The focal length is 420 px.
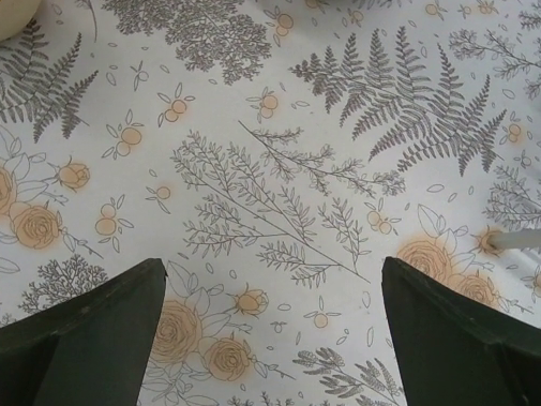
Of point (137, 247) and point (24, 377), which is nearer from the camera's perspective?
point (24, 377)

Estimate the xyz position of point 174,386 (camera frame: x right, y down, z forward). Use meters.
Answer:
(-0.060, 0.115, 0.260)

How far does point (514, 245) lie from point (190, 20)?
0.262 metres

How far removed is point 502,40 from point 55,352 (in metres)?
0.346

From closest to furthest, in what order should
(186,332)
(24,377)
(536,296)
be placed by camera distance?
(24,377)
(186,332)
(536,296)

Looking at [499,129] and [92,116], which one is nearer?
[92,116]

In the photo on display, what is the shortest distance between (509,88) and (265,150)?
18.5 centimetres

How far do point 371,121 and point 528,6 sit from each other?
0.507ft

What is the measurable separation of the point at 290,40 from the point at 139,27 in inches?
4.04

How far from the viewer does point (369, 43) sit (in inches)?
11.75

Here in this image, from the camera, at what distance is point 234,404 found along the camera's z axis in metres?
0.262

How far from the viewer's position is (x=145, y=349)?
12.9 cm

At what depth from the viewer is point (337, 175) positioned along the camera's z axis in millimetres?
285

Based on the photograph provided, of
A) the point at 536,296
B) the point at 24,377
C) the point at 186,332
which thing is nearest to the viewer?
the point at 24,377

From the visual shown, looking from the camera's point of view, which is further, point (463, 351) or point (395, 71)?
point (395, 71)

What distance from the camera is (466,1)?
1.013 ft

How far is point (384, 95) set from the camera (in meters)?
0.295

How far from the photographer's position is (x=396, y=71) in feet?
0.977

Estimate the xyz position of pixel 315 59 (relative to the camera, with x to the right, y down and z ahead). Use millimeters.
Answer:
(31, -99, 294)

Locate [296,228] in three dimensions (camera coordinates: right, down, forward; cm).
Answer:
(1.7, 1.7, 27.8)

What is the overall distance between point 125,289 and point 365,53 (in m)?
0.249

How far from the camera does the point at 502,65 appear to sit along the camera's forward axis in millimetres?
305

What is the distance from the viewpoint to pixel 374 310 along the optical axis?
27.6 centimetres
